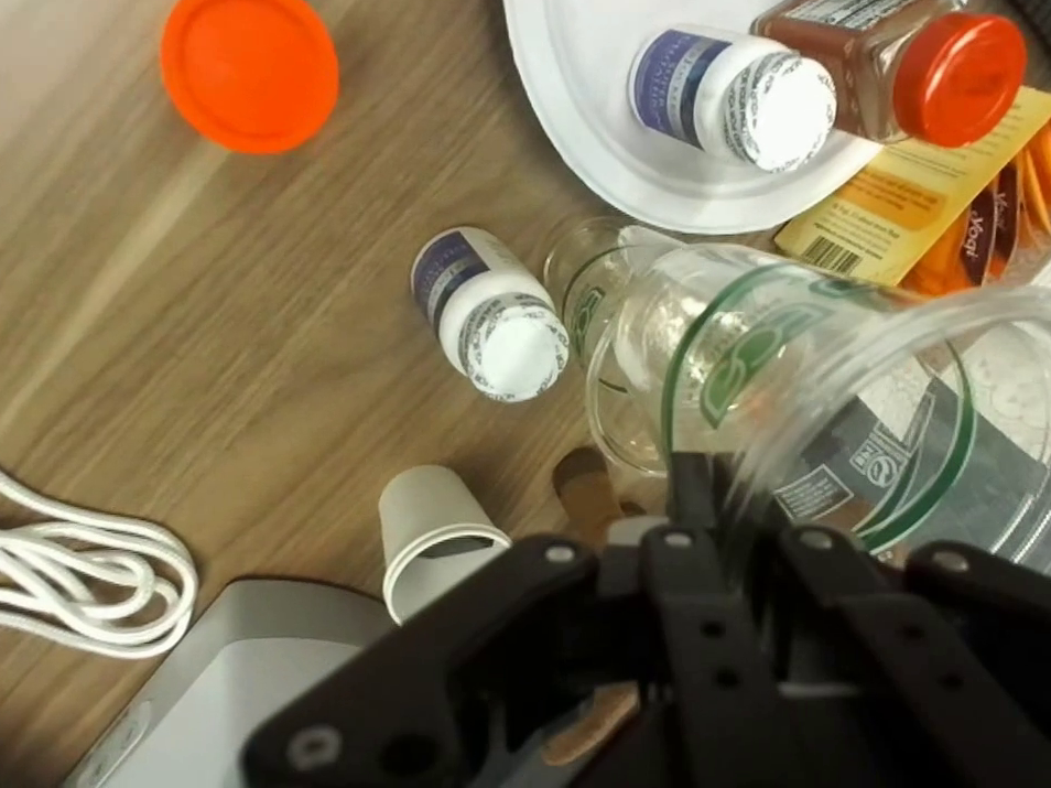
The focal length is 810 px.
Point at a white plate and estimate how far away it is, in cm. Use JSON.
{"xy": [581, 34], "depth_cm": 32.5}
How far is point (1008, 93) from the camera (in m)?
0.284
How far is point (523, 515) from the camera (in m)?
0.443
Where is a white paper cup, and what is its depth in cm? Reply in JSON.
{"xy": [429, 508], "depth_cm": 36.7}
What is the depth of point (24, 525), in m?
0.343
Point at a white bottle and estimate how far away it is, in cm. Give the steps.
Position in the image: (727, 92)
Opposite edges: (716, 157), (748, 35)
Size in the image = √((748 - 716)² + (157 - 35)²) = 126 px
True size ≈ 4.3 cm
Distance from the camera = focal length · true size / size in the image = 810 · 4.3 / 126 = 27.6 cm
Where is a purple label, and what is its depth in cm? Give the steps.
Position in the image: (448, 266)
Opposite edges: (419, 305), (469, 243)
Size in the image = √((469 - 419)² + (305 - 243)²) = 80 px
True size ≈ 3.3 cm
Distance from the camera = focal length · true size / size in the image = 810 · 3.3 / 80 = 33.4 cm
